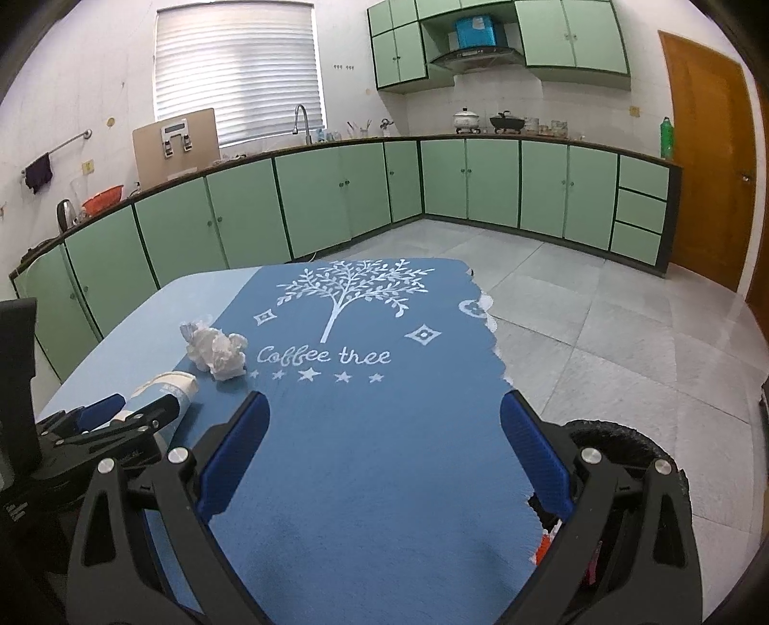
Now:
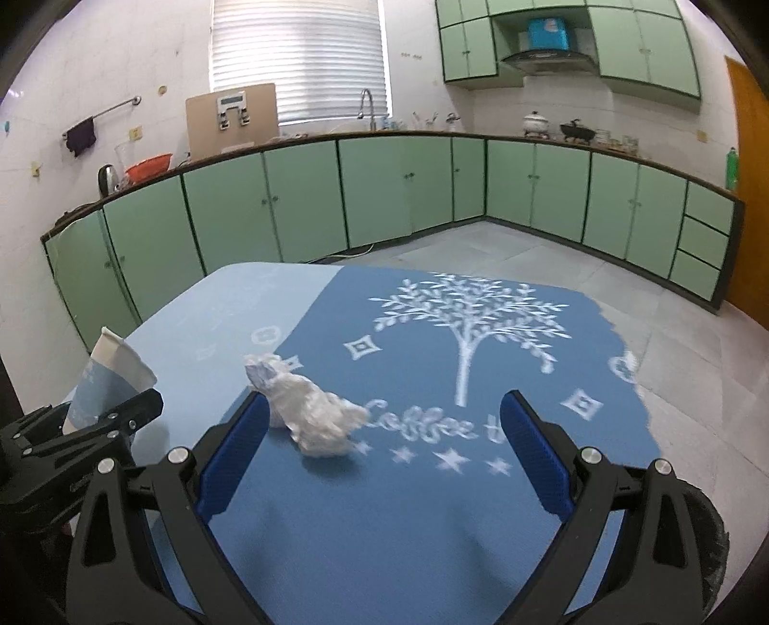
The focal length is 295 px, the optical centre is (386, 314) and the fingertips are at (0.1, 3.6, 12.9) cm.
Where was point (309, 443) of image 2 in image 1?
[216, 368]
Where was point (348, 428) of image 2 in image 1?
[234, 351]
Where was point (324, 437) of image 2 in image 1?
[222, 359]
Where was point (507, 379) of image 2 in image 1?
[364, 324]
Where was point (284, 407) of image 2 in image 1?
[204, 350]
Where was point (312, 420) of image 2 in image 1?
[215, 349]
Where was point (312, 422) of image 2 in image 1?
[215, 350]
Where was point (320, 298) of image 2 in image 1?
[242, 290]
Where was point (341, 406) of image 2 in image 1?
[230, 336]
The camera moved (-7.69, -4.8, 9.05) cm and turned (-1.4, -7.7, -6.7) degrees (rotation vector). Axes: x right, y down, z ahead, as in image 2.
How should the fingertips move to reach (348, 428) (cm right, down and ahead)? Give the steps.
In image 1: (234, 351)
Lens distortion: large, but it mostly cancels out here
With the camera's turn undone = (234, 351) rotated by (1.4, 7.7, 6.7) degrees = (279, 327)
Parallax in y = 327 − 428 = -101 px
Pixels from centre = 327 − 314 = 13 px
Depth = (focal length × move down − pixels from centre × move ahead) ÷ parallax = (295 × (-4.8) − 13 × 9.05) ÷ (-101) = (-1416 − 117.65) ÷ (-101) = -1533.65 ÷ (-101) = 15.2 cm
Right of the camera ≈ -2.1 cm
Down from the camera ≈ 6.3 cm
From the fingertips = (right, down, depth) − fingertips = (-2.1, 6.3, 15.2) − (0.1, 3.6, 12.9) = (-2.2, 2.7, 2.3) cm
Is that point where the fingertips would close? no
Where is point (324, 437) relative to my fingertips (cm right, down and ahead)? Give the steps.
In image 1: (222, 359)
Lens distortion: large, but it mostly cancels out here
With the camera's turn undone = (222, 359) rotated by (1.4, 7.7, 6.7) degrees = (267, 333)
Parallax in y = 333 − 437 = -104 px
Pixels from centre = 333 − 314 = 19 px
Depth = (focal length × move down − pixels from centre × move ahead) ÷ parallax = (295 × (-4.8) − 19 × 9.05) ÷ (-104) = (-1416 − 171.95) ÷ (-104) = -1587.95 ÷ (-104) = 15.3 cm
Right of the camera ≈ -3.5 cm
Down from the camera ≈ 6.9 cm
From the fingertips = (right, down, depth) − fingertips = (-3.5, 6.9, 15.3) − (0.1, 3.6, 12.9) = (-3.6, 3.3, 2.4) cm
Is that point where the fingertips would close? no
